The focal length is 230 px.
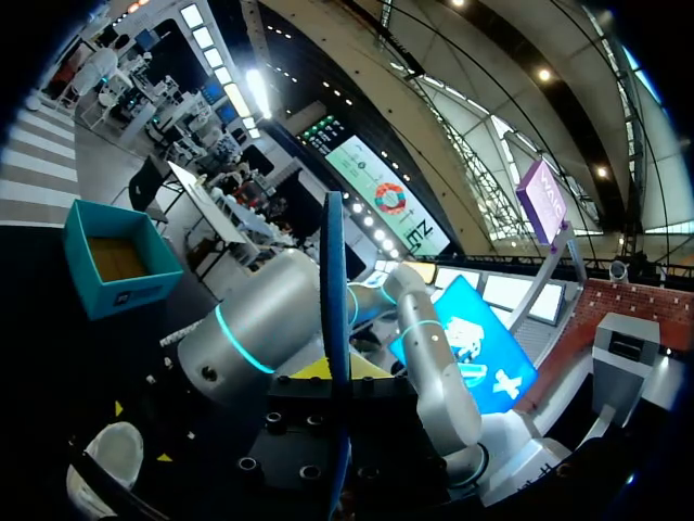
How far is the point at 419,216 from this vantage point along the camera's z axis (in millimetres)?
6167

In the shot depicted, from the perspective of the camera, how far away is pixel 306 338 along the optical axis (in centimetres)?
22.0

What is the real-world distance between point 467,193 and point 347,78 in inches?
176.54

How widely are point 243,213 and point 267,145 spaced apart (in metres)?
4.020

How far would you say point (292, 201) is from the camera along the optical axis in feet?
20.152

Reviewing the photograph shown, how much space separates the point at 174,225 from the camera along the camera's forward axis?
2.327 metres

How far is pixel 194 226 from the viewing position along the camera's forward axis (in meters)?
2.504

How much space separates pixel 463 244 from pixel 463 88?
409.9 centimetres

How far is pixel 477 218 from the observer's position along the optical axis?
17.754ft

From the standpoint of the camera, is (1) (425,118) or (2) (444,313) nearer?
(2) (444,313)

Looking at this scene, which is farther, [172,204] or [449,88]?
[449,88]

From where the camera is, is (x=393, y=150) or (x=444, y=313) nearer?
(x=444, y=313)

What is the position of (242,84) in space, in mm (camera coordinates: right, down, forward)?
(-2814, -4984, 4340)

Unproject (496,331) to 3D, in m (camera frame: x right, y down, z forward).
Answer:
(0.955, 0.414, 1.181)

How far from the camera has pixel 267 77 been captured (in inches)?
187.41

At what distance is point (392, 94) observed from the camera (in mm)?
4552

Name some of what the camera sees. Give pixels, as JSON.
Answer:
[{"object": "insole", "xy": [336, 315]}]

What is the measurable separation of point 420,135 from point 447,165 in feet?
3.462
